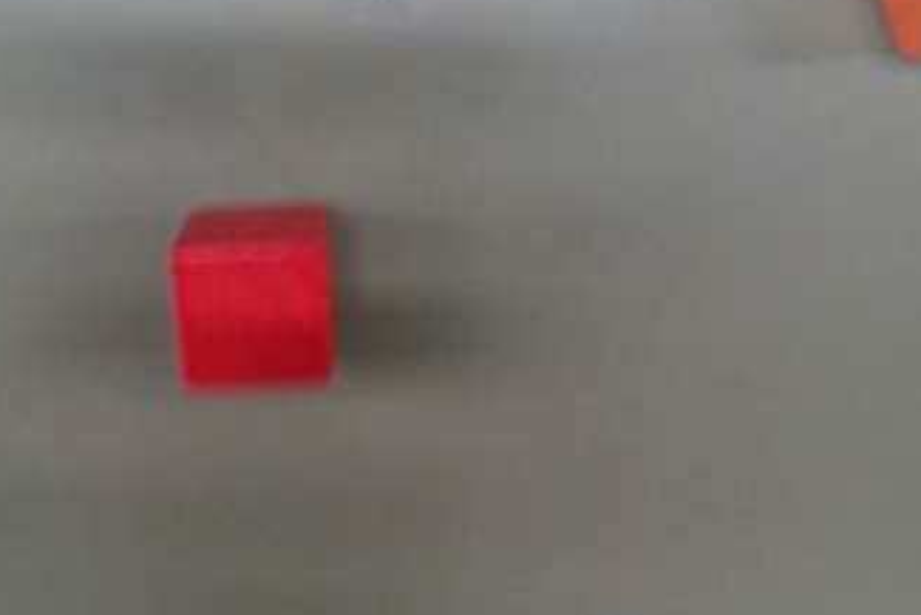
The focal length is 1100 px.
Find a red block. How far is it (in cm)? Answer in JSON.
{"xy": [247, 264], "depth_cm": 34.2}
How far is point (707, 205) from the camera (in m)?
0.38
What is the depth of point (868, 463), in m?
0.41
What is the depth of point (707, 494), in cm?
41.5
